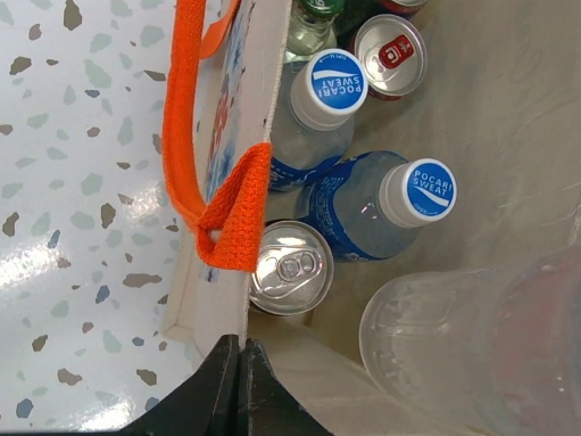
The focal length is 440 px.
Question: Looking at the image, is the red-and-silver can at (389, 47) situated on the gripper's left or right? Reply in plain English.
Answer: The red-and-silver can at (389, 47) lies to the gripper's right.

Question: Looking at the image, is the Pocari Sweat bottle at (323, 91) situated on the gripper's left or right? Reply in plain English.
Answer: The Pocari Sweat bottle at (323, 91) lies to the gripper's right.

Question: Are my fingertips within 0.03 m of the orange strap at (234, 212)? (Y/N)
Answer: N.

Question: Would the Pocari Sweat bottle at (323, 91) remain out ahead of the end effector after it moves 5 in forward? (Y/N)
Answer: N.

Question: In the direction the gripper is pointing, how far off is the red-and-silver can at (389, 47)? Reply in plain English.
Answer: Projected onto the approach axis, the distance from the fingertips to the red-and-silver can at (389, 47) comes to 8.3 in.

